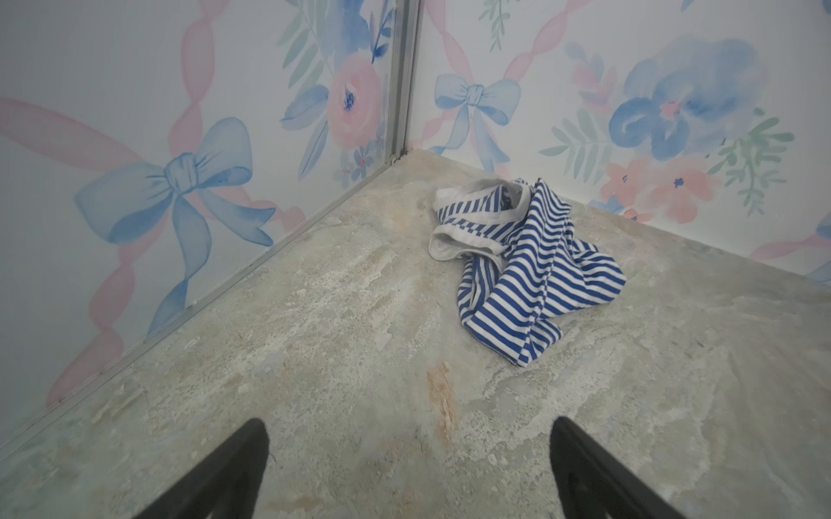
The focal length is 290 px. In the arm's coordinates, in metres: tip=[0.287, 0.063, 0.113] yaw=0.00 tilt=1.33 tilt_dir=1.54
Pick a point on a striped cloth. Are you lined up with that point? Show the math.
Striped cloth: at (535, 274)
Going straight down, the gripper lands at: (383, 517)
Offset right in the image ≈ 0.121 m
Offset up in the image ≈ 0.150 m
Image right, in the arm's axes = (cos(yaw), sin(yaw)) = (cos(0.00), sin(0.00)) = (1.000, 0.000)
Image up, in the arm's axes = (-sin(yaw), cos(yaw)) = (0.000, 1.000)
Move = offset right * image right + offset up * image up = 0.121 * (1.000, 0.000) + 0.150 * (0.000, 1.000) = (0.121, 0.150) m
Goal = tip + move = (0.287, 0.063) + (0.121, 0.150) = (0.408, 0.213) m
Length of the move = sqrt(0.121^2 + 0.150^2) = 0.193 m
Lined up (within 0.02 m)? 0.193 >= 0.02, so no
